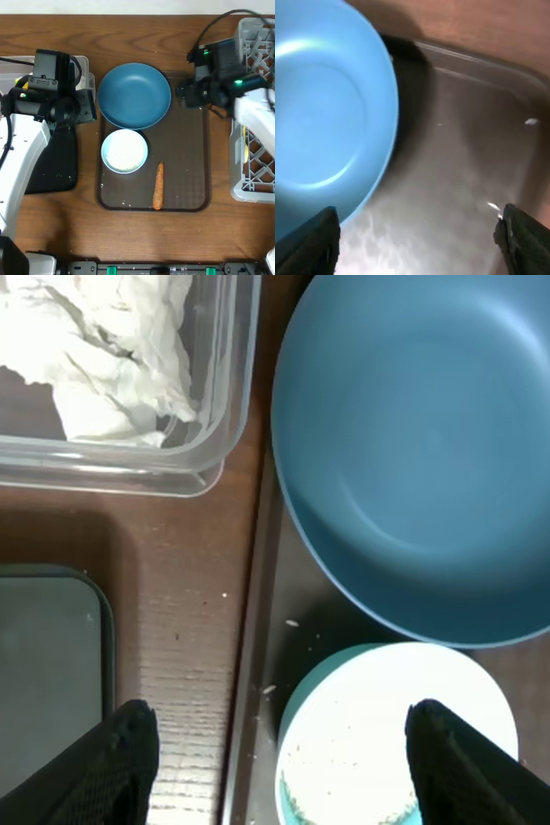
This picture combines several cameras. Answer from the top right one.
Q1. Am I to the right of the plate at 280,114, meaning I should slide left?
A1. yes

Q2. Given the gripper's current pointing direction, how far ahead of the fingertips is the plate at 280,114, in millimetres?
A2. 155 millimetres

